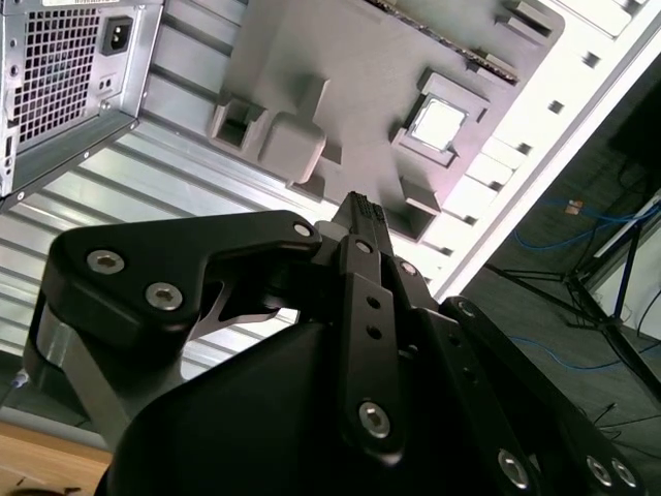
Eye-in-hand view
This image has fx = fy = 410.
Where along the depth axis is the surface at (450,144), counting from the camera?
around 34.3 centimeters
Where along the depth axis is the surface at (237,83), counting from the camera?
around 32.8 centimeters
Where along the depth axis is the surface at (202,194), counting from the camera?
around 38.8 centimeters
Where along the depth axis is the surface at (220,25), counting from the camera?
around 31.2 centimeters
Where along the depth axis is the surface at (632,249), counting from the camera?
around 114.3 centimeters
Where along the depth axis is the surface at (132,193), counting from the camera?
around 39.1 centimeters
